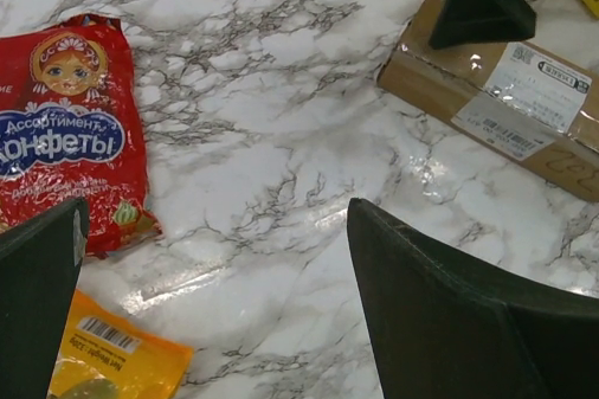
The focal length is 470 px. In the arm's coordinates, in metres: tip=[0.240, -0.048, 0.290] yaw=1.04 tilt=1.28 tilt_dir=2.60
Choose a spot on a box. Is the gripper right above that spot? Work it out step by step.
Box: pixel (538, 109)
Going straight down, the gripper lands at: (225, 297)
Offset right in the picture ≈ 0.265 m
Offset up in the picture ≈ 0.142 m
Picture right, in the arm's axes = (cos(yaw), sin(yaw)) = (cos(1.04), sin(1.04)) = (0.506, 0.862)
Picture up, in the arm's axes = (-sin(yaw), cos(yaw)) = (-0.862, 0.506)
Move = offset right × picture right + offset up × picture up = 0.265 × (0.506, 0.862) + 0.142 × (-0.862, 0.506) = (0.012, 0.300) m
Target = tip + move = (0.240, -0.048) + (0.012, 0.300) = (0.252, 0.252) m
Distance to move = √(0.012² + 0.300²) = 0.300 m
Lined up (within 0.02 m)? 0.300 ≥ 0.02, so no
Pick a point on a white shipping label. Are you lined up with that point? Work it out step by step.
White shipping label: pixel (530, 82)
Going straight down, the gripper lands at: (225, 297)
Offset right in the picture ≈ 0.264 m
Offset up in the picture ≈ 0.167 m
Picture right, in the arm's axes = (cos(yaw), sin(yaw)) = (cos(1.04), sin(1.04)) = (0.506, 0.862)
Picture up, in the arm's axes = (-sin(yaw), cos(yaw)) = (-0.862, 0.506)
Move = offset right × picture right + offset up × picture up = 0.264 × (0.506, 0.862) + 0.167 × (-0.862, 0.506) = (-0.010, 0.312) m
Target = tip + move = (0.240, -0.048) + (-0.010, 0.312) = (0.230, 0.264) m
Distance to move = √((-0.010)² + 0.312²) = 0.312 m
Lined up (within 0.02 m)? 0.312 ≥ 0.02, so no
